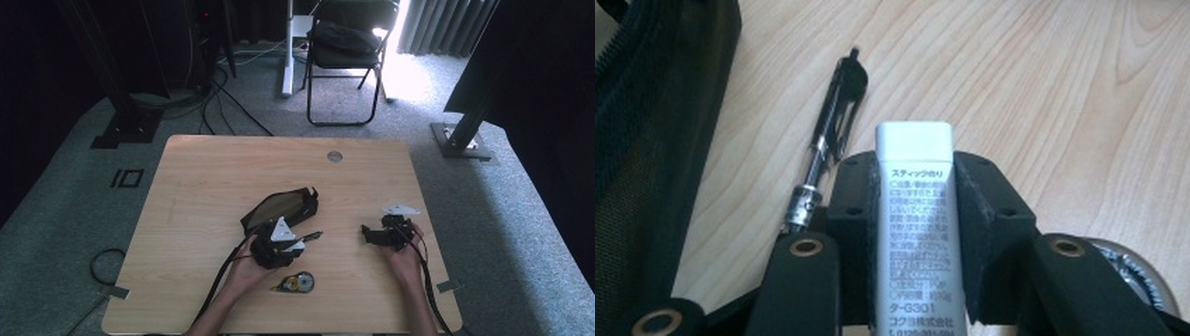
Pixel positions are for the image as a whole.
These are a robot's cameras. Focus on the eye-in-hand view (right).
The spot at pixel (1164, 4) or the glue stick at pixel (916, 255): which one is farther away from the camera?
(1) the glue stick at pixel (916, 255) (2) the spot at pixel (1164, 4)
(2) the spot at pixel (1164, 4)
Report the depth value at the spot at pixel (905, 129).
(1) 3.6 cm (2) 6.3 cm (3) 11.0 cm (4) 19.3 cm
(3) 11.0 cm
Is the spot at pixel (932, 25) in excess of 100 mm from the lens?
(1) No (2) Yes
(2) Yes
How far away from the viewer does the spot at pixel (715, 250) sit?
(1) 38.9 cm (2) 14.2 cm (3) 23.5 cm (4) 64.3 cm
(2) 14.2 cm
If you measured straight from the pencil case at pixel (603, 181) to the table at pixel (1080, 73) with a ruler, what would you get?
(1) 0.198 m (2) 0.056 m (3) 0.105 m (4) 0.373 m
(1) 0.198 m
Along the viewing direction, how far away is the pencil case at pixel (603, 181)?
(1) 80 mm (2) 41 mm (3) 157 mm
(1) 80 mm
